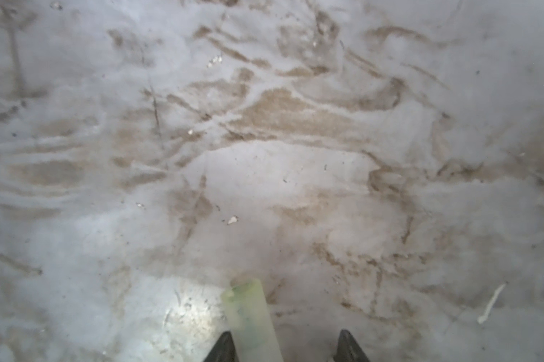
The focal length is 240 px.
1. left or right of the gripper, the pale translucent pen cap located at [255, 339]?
left
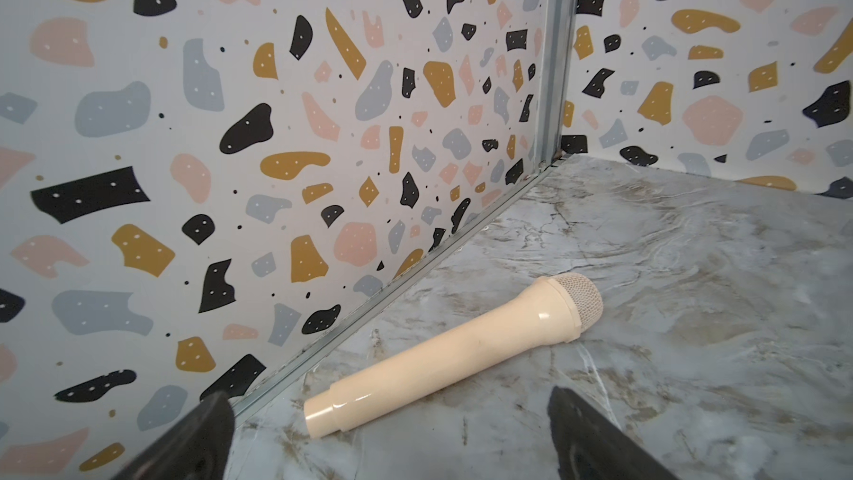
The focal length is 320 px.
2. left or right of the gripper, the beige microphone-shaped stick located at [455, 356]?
right
